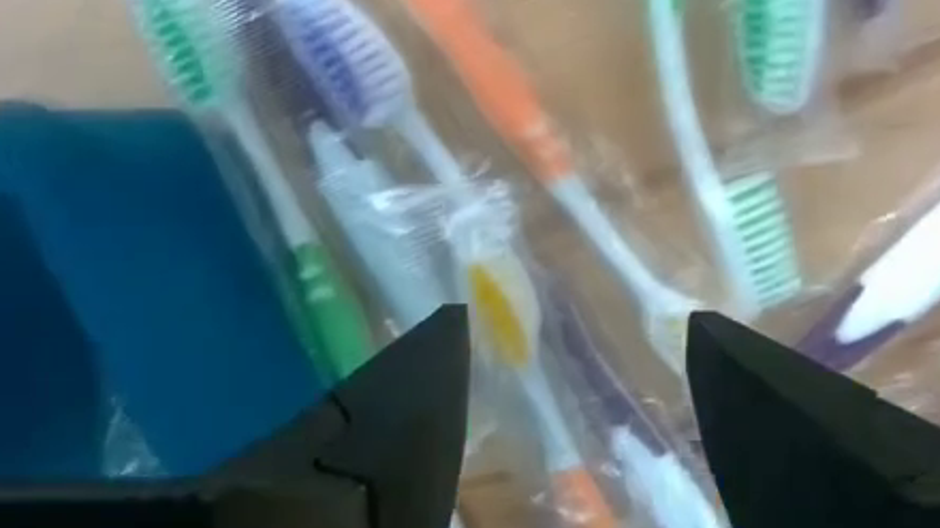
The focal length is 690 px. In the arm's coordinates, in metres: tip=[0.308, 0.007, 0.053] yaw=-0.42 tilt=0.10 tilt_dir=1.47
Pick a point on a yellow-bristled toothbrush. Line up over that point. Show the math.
Yellow-bristled toothbrush: pixel (500, 315)
Spot straight below the gripper: (570, 253)
Error right in the image ≈ -0.015 m
Error up in the image ≈ -0.015 m
Image right, in the arm's axes = (cos(yaw), sin(yaw)) = (cos(-0.42), sin(-0.42)) = (0.913, -0.408)
Image up, in the arm's axes = (-sin(yaw), cos(yaw)) = (0.408, 0.913)
Move = error right × image right + error up × image up = -0.015 × (0.913, -0.408) + (-0.015) × (0.408, 0.913) = (-0.020, -0.008) m
Target = tip + move = (0.308, 0.007) + (-0.020, -0.008) = (0.288, -0.001) m
Distance to move = √((-0.020)² + (-0.008)²) = 0.022 m
Lined up before moving (within 0.02 m)? 0.022 ≥ 0.02, so no
